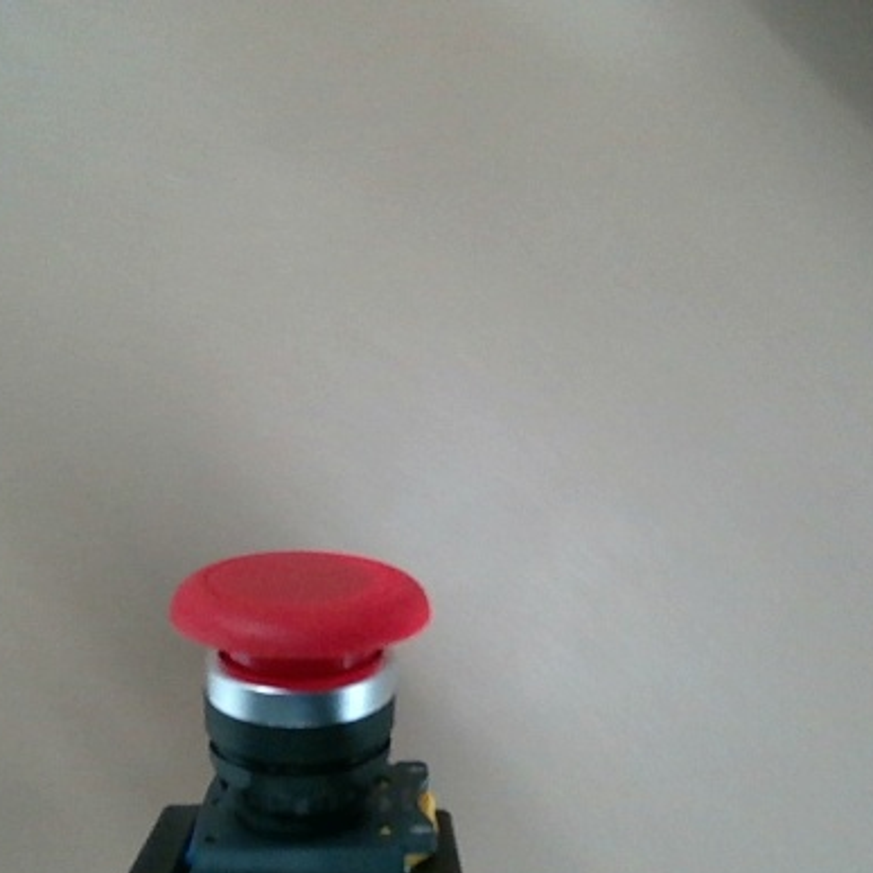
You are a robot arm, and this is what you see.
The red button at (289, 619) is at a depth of 4.8in.
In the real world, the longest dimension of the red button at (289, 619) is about 1.5in.
